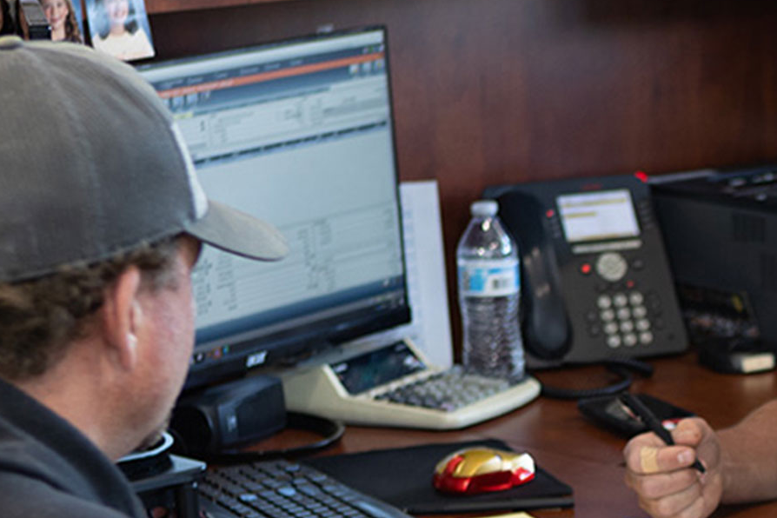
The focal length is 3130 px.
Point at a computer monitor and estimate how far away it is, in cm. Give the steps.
Pixel: (299, 186)
Opposite edges: (292, 40), (295, 361)
Span in the image = √((295 − 292)² + (361 − 40)²) = 321 px
Real span ≈ 33.4 cm
Depth = focal length × real span / span in the image = 3130 × 33.4 / 321 = 325.7 cm
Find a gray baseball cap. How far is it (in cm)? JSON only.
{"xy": [44, 166], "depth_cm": 198.0}
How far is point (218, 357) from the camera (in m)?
3.18
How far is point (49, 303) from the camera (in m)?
1.98
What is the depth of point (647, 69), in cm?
376.7
